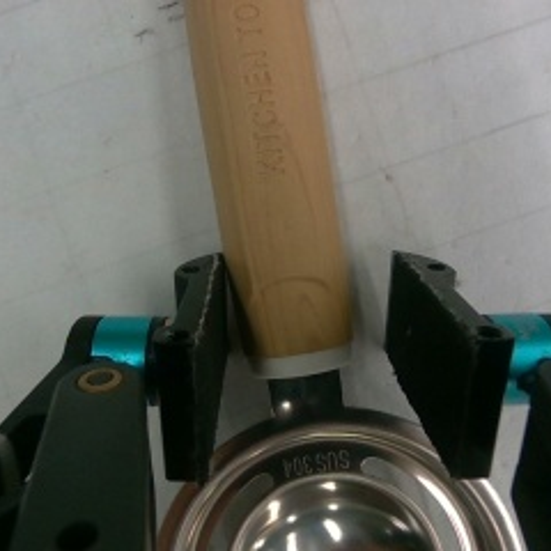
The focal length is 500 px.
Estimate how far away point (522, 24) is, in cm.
10.7
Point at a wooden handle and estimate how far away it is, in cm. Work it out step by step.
Position in the image: (258, 95)
Endpoints: (213, 193), (331, 173)
Size in the image = √((331 - 213)² + (193 - 173)²) = 120 px
Real size ≈ 2.0 cm
Depth = focal length × real size / size in the image = 500 × 2.0 / 120 = 8.3 cm
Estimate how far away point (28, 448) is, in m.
0.06
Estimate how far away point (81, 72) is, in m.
0.11
